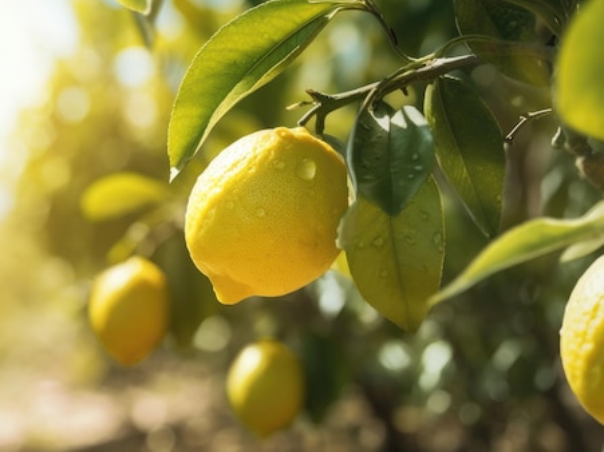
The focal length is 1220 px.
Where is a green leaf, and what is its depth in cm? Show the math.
Pixel: (240, 67)
Edges: (168, 138), (355, 2)
Span in pixels = sqrt((355 - 168)^2 + (138 - 2)^2) = 231 px
Real span ≈ 10.0 cm
Depth = focal length * real span / span in pixels = 1220 * 10.0 / 231 = 52.8 cm
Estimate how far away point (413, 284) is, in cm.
52.6
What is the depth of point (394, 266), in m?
0.525
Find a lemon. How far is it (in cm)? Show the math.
Pixel: (267, 214)
Edges: (214, 292), (318, 139)
Span in pixels = sqrt((318 - 214)^2 + (292 - 139)^2) = 185 px
Real span ≈ 8.0 cm
Depth = focal length * real span / span in pixels = 1220 * 8.0 / 185 = 52.8 cm
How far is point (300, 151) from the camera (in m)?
0.531
